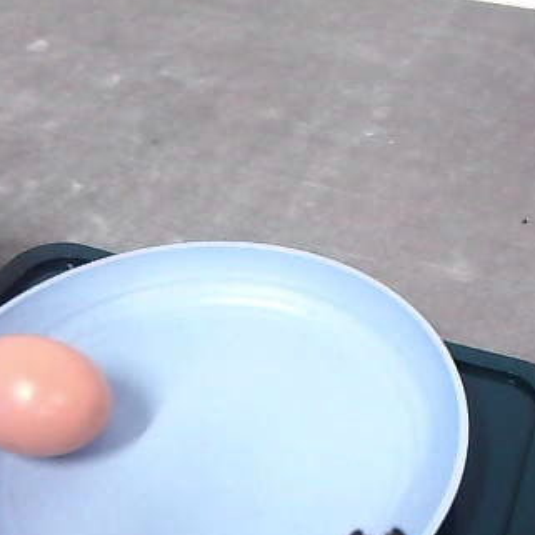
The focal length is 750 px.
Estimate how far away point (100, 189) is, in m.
0.422
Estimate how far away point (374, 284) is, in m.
0.323
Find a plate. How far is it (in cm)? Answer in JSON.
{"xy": [290, 410], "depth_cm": 30.3}
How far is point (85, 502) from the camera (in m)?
0.273
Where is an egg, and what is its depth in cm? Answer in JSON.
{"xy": [32, 394], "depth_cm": 25.9}
